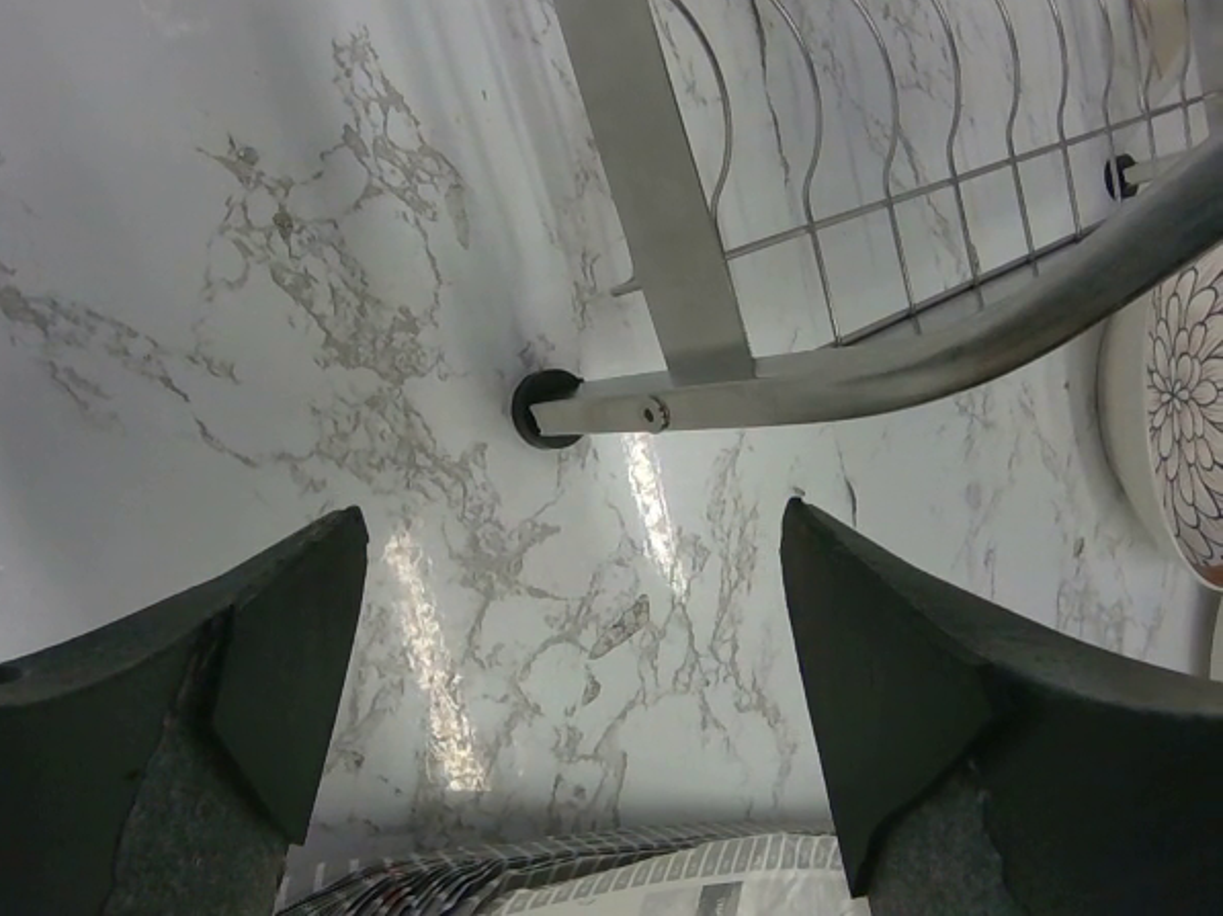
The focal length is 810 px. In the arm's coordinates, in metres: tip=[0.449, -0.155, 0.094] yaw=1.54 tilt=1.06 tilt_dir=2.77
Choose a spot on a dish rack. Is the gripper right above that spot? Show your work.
Dish rack: pixel (929, 146)
Going straight down, the gripper lands at: (420, 517)
Offset right in the image ~ 0.224 m
Offset up in the image ~ 0.156 m
Image right, in the arm's axes = (cos(yaw), sin(yaw)) = (cos(1.54), sin(1.54)) = (0.031, 1.000)
Image up, in the arm's axes = (-sin(yaw), cos(yaw)) = (-1.000, 0.031)
Move = offset right * image right + offset up * image up = 0.224 * (0.031, 1.000) + 0.156 * (-1.000, 0.031) = (-0.149, 0.229) m
New position = tip + move = (0.449, -0.155) + (-0.149, 0.229) = (0.300, 0.074) m
Length of the move = sqrt((-0.149)**2 + 0.229**2) = 0.273 m
Lined up (within 0.02 m)? 0.273 >= 0.02, so no
